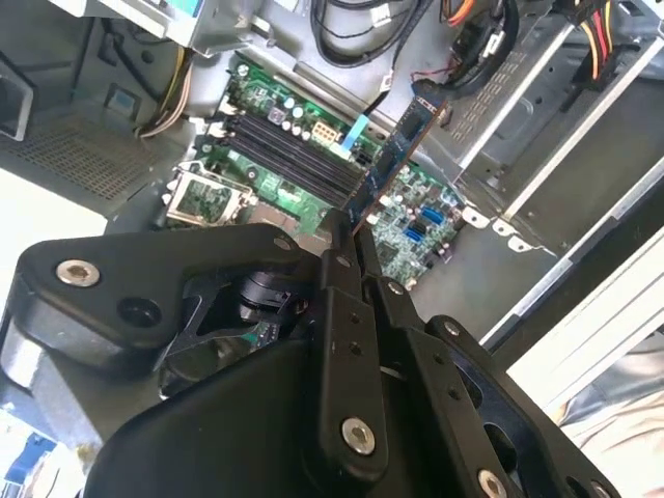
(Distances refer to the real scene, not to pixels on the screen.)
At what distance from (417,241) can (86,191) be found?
0.28 m

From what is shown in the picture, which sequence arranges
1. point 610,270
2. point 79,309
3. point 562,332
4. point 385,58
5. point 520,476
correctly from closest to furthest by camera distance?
point 79,309
point 520,476
point 610,270
point 385,58
point 562,332

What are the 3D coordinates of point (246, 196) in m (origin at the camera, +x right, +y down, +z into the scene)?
(-0.076, -0.046, 0.368)

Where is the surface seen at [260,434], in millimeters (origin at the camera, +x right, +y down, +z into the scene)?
(-11, 29, 63)

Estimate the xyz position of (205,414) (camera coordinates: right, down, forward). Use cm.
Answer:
(-1.9, 2.5, 6.2)

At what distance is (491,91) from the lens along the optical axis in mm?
239

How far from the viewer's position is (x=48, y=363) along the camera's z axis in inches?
2.54

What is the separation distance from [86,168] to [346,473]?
0.27m

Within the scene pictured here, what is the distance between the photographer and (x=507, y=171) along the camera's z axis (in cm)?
37.4

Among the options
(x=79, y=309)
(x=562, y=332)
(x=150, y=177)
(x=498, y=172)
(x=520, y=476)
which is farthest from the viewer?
(x=562, y=332)

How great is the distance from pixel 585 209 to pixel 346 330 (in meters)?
0.24

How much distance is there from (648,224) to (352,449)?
233 mm

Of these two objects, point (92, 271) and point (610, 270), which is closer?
point (92, 271)

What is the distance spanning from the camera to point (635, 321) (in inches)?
18.96

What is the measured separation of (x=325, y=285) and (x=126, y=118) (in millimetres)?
317

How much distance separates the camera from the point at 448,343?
0.352ft

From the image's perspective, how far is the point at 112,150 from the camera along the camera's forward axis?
0.29 metres

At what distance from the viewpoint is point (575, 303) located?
0.789 feet

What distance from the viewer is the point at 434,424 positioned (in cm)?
7.3

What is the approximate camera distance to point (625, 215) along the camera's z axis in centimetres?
21.8

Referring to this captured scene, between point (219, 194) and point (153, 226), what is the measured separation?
0.255 feet

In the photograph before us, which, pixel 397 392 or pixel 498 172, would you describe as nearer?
pixel 397 392

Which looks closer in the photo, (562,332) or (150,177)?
(150,177)
